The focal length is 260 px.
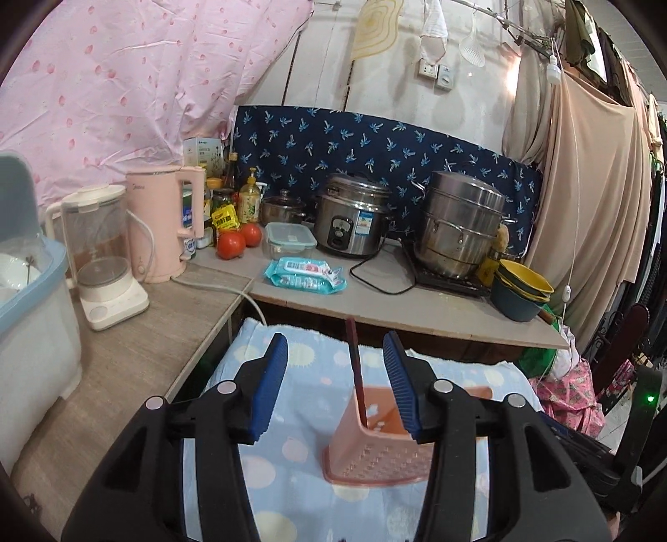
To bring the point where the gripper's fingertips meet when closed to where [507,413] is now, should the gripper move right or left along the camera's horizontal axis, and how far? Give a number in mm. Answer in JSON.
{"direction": "right", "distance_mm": 54}

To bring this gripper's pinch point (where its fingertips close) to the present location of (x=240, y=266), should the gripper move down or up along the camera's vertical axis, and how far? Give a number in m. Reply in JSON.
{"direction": "up", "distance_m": 0.046}

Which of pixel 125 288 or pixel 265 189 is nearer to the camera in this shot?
pixel 125 288

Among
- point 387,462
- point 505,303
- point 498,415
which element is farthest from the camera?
point 505,303

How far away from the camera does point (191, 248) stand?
0.630 metres

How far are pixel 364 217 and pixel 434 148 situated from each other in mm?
480

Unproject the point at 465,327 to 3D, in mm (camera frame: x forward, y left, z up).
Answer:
(602, -348, -151)

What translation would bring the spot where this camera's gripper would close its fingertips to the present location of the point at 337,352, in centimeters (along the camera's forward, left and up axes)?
(34.1, -0.6, -12.1)

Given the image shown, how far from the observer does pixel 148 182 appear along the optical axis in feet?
1.228

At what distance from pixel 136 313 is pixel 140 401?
189 millimetres

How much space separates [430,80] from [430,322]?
1.063 m

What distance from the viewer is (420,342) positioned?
647mm

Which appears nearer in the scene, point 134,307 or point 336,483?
point 336,483

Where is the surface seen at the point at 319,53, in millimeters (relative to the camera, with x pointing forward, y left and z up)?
(867, 66, 995)

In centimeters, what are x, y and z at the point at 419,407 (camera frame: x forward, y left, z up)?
(6.9, -2.7, -4.3)

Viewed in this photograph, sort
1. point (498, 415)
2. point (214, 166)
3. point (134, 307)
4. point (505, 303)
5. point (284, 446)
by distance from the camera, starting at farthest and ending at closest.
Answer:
point (214, 166) > point (505, 303) > point (134, 307) > point (284, 446) > point (498, 415)

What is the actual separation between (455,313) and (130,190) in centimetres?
84.8

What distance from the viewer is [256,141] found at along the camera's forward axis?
98.3 centimetres

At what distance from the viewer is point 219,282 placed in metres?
0.523

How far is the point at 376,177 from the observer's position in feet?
3.284

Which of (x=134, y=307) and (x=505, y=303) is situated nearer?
(x=134, y=307)

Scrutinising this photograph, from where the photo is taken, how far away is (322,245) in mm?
847

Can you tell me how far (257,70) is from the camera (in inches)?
31.75

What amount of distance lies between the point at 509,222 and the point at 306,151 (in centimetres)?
92.0

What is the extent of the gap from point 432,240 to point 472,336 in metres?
0.322

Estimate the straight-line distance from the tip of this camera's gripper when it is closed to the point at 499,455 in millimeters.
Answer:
97

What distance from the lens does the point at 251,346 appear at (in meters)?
0.429
